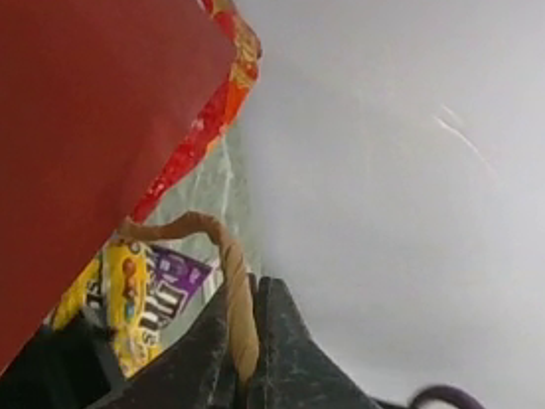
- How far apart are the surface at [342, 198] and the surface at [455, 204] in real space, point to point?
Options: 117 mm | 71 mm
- 117 mm
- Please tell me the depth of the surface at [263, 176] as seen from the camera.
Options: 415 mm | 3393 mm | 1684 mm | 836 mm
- 836 mm
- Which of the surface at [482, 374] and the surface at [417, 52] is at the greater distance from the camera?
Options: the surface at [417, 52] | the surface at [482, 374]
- the surface at [482, 374]
